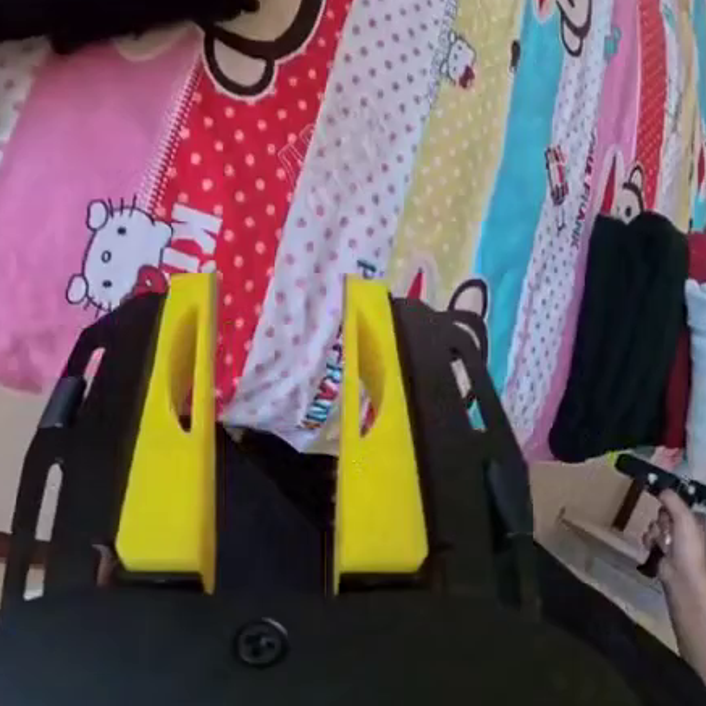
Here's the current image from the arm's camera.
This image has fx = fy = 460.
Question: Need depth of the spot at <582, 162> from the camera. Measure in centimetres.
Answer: 58.1

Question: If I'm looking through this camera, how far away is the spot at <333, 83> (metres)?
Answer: 0.354

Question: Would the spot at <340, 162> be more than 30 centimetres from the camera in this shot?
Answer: yes

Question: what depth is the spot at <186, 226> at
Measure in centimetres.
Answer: 32.1

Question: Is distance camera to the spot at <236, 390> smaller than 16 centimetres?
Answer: no

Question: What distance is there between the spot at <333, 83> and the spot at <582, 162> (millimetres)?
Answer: 417

